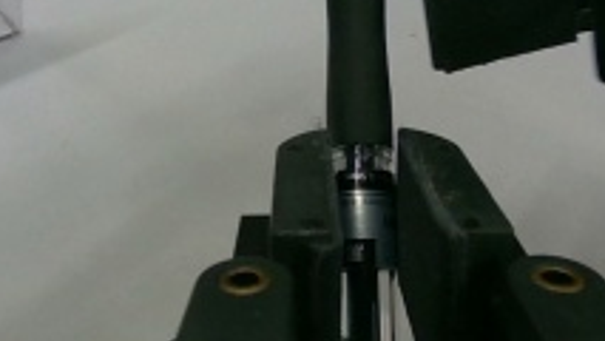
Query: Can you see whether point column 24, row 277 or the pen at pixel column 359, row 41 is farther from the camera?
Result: That would be point column 24, row 277.
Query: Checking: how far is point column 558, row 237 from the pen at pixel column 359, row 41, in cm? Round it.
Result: 20cm or so.
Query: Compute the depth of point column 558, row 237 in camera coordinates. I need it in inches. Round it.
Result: Point column 558, row 237 sits about 10in away.
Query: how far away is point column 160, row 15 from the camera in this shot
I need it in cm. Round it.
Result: The camera is 30cm from point column 160, row 15.
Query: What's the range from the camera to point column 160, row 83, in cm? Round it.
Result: Around 27cm.
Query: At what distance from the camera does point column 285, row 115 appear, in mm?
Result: 274mm.
